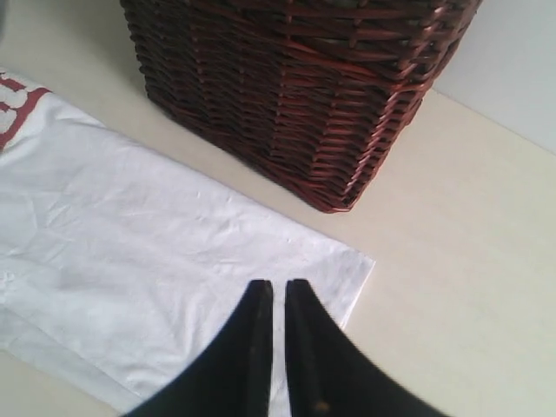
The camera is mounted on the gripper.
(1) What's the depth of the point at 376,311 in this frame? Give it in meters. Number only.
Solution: 0.41
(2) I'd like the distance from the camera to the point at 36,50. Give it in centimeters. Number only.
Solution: 53
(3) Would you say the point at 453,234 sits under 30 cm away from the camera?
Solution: nope
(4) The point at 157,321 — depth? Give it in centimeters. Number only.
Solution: 39
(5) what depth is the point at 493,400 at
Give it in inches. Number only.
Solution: 15
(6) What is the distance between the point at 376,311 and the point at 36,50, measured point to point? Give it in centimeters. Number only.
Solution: 50
